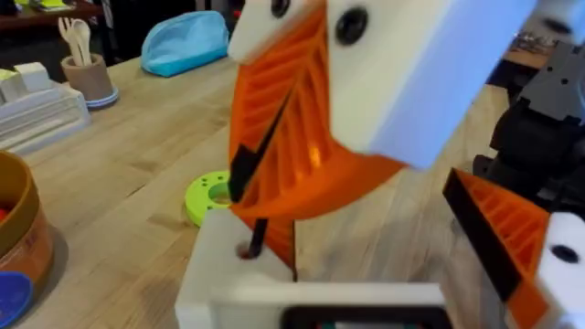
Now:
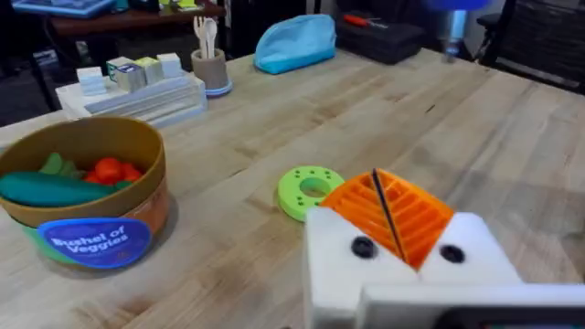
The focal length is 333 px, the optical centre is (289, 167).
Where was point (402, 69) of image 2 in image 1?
hidden
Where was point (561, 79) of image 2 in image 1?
hidden
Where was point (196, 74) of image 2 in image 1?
[72, 84]
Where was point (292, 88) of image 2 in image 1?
[188, 90]
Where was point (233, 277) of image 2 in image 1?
[145, 309]
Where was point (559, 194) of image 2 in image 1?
[442, 163]
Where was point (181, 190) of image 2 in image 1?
[68, 222]
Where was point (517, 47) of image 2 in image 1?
hidden
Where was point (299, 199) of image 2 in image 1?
[209, 209]
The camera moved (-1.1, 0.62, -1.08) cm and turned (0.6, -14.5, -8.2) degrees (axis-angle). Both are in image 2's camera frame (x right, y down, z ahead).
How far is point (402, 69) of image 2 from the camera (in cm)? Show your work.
In image 1: hidden, so can't triangulate
Depth ≈ 78.5 cm
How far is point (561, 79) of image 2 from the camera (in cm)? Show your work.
In image 1: hidden, so can't triangulate
Depth ≈ 144.7 cm
